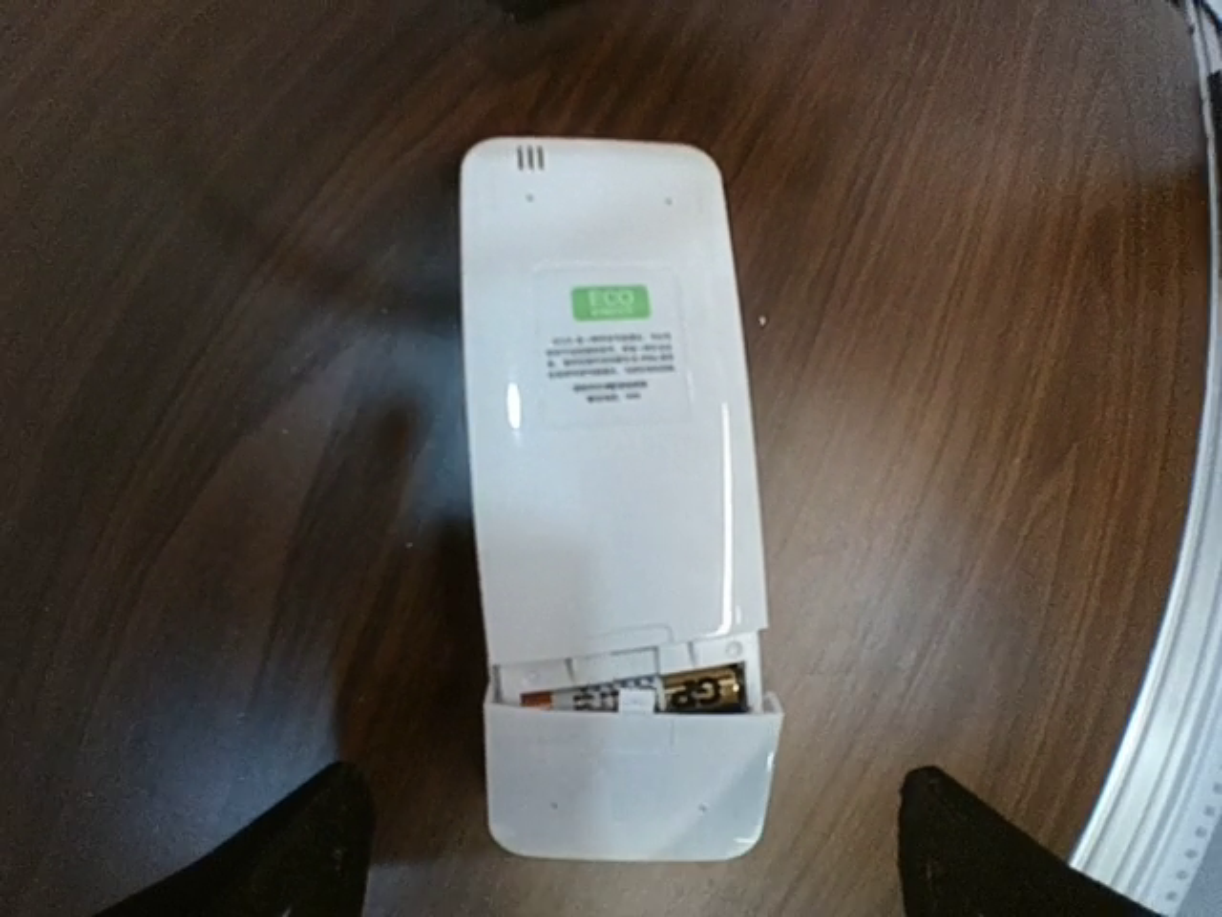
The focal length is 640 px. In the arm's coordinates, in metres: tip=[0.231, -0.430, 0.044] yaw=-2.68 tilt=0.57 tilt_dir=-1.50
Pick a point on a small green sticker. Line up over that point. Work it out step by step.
Small green sticker: at (596, 304)
Going straight down, the gripper lands at: (609, 770)
Gap right in the picture ≈ -0.004 m
Gap up in the picture ≈ 0.087 m
Picture right, in the arm's axes = (cos(yaw), sin(yaw)) = (cos(-2.68), sin(-2.68)) = (-0.895, -0.445)
Picture up, in the arm's axes = (-sin(yaw), cos(yaw)) = (0.445, -0.895)
Move = gap right * picture right + gap up * picture up = -0.004 * (-0.895, -0.445) + 0.087 * (0.445, -0.895) = (0.042, -0.076) m
New position = tip + move = (0.231, -0.430) + (0.042, -0.076) = (0.273, -0.506) m
Distance to move = sqrt(0.042^2 + (-0.076)^2) = 0.087 m
Lined up already (within 0.02 m)? 0.087 >= 0.02, so no
